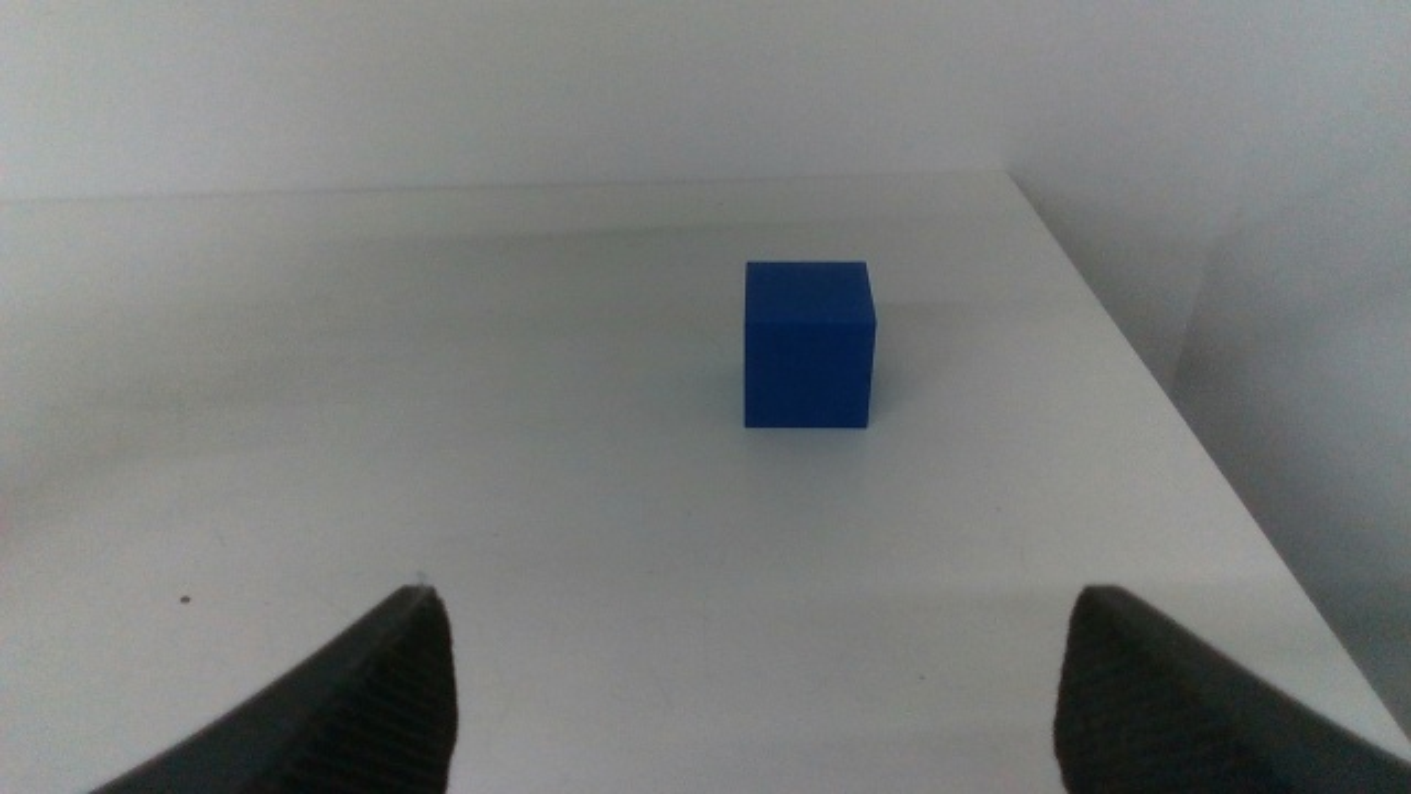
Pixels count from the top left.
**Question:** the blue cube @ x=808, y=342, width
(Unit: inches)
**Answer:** 1.9 inches

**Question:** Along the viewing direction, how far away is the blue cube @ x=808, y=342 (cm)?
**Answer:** 36.9 centimetres

